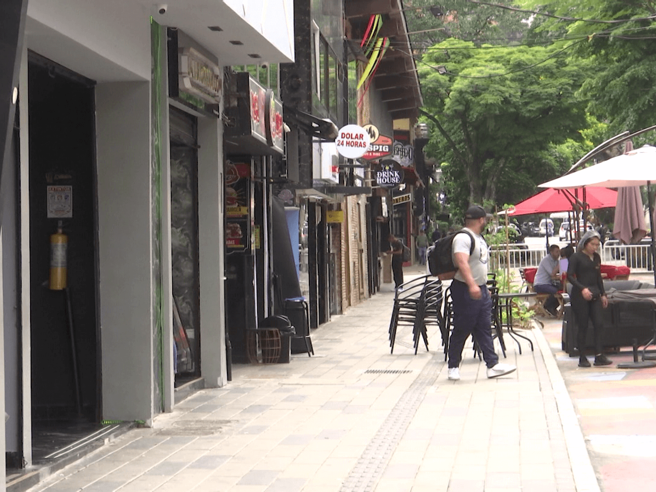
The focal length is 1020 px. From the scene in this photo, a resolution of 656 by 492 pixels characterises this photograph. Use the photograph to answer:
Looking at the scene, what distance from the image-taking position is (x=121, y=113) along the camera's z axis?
326 inches

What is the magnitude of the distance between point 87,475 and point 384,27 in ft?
69.5

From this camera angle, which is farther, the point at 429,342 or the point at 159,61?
the point at 429,342

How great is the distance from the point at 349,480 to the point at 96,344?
2807 millimetres

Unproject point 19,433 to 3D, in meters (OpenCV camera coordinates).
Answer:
(-1.91, 1.17, 6.35)

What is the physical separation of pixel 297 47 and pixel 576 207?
6.06m

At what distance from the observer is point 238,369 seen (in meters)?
12.2

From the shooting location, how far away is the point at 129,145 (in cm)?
827

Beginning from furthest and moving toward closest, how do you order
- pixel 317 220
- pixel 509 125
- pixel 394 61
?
pixel 509 125 → pixel 394 61 → pixel 317 220

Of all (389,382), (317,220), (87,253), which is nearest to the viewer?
(87,253)

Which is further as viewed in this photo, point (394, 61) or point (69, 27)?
point (394, 61)

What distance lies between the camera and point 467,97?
38.2m

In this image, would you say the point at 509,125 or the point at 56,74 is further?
the point at 509,125

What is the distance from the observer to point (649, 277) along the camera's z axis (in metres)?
29.2

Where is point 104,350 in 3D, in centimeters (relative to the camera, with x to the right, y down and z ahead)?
(-182, 85, 832)

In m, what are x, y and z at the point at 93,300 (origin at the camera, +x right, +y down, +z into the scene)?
(-1.87, 0.43, 8.13)

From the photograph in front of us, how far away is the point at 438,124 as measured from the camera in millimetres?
41208

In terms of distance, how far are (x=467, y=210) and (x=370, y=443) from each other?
4359 millimetres

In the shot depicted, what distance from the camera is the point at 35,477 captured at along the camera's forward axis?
6248 millimetres

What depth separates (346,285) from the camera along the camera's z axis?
76.8 ft

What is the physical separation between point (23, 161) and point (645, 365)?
7.85 meters

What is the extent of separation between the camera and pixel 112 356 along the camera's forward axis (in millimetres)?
8314

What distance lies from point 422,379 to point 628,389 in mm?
2180
